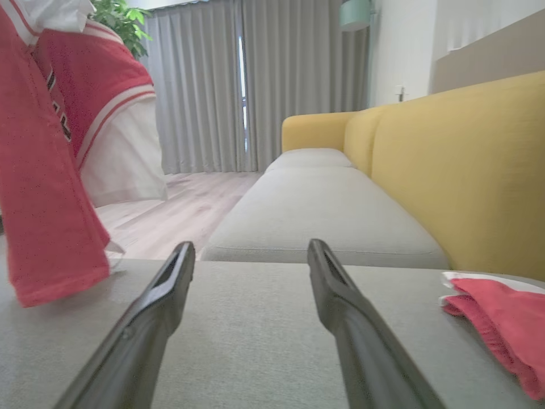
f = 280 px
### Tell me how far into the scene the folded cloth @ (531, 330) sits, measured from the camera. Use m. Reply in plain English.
0.25 m, roughly.

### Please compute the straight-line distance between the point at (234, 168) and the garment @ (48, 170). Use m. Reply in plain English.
3.56 m

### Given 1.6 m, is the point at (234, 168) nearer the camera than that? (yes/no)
No

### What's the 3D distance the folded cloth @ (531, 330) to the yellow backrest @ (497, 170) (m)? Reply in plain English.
Somewhere around 0.38 m.

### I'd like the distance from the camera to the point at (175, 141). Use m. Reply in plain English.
3.82 m, roughly.

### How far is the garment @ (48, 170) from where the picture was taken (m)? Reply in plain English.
That's 0.28 m.

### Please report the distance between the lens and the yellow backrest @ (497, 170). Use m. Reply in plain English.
Close to 0.54 m.

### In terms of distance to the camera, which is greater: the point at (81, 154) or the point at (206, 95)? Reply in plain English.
The point at (206, 95) is the more distant one.

